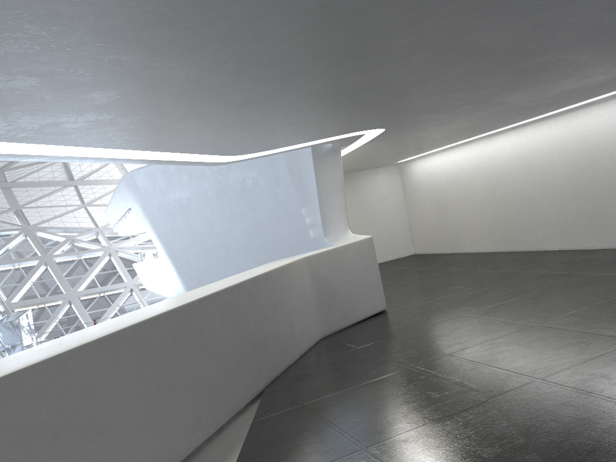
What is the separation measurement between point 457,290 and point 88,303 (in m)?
40.2

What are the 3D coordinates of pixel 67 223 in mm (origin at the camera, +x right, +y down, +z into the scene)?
(-21645, -676, 47929)

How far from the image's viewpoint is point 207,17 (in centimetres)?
355

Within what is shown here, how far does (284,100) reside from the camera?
632 cm

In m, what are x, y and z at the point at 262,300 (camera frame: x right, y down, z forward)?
(-0.73, 1.12, 8.58)

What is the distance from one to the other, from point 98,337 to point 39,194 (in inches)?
1919

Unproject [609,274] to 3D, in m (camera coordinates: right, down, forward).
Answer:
(6.31, 0.90, 11.16)

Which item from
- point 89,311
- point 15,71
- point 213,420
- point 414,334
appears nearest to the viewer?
point 15,71

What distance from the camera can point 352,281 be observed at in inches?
449

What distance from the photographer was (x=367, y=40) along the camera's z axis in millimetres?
4852

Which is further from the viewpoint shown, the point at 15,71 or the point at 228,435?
the point at 228,435

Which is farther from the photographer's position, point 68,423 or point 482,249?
point 482,249

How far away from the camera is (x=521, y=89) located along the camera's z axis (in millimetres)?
9365

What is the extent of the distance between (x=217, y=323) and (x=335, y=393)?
1867 mm

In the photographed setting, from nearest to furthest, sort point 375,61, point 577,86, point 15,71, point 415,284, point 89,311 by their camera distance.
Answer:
point 15,71
point 375,61
point 577,86
point 415,284
point 89,311

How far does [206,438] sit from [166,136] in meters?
3.78

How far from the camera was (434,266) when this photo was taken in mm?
17506

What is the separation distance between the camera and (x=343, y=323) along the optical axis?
1108cm

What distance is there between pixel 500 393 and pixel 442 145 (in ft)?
41.1

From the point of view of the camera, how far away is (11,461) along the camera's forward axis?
166 inches

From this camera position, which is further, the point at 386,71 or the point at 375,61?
the point at 386,71

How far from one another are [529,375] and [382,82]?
4.03 metres

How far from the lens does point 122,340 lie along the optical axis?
555 cm
